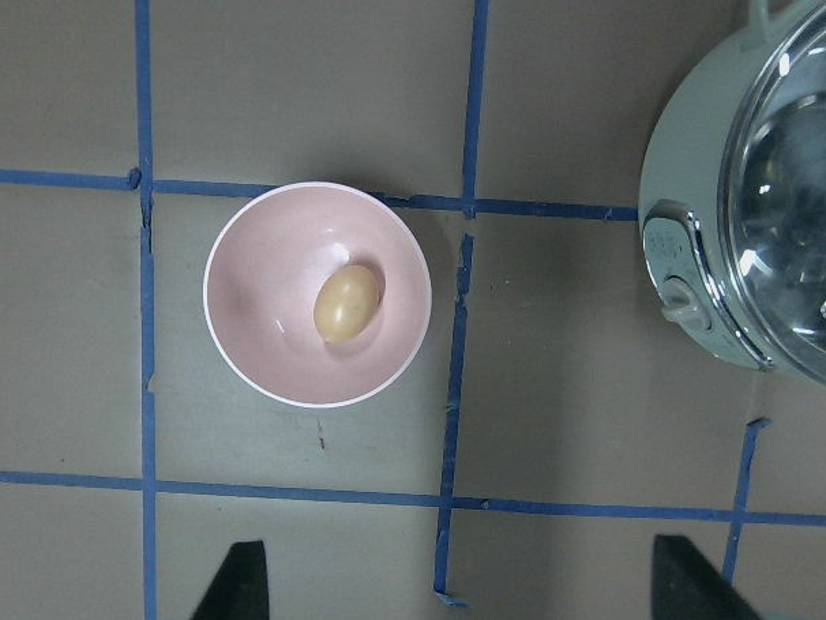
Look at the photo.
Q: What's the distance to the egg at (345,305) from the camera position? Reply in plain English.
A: Measured from the camera, the egg at (345,305) is 0.452 m away.
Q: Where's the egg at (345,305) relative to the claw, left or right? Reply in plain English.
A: To reach the egg at (345,305), the hand has to go left.
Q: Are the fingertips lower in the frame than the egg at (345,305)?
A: Yes.
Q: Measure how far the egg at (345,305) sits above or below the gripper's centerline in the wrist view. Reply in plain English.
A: The gripper's vertical error to the egg at (345,305), expressed in its own frame, is 0.043 m up.
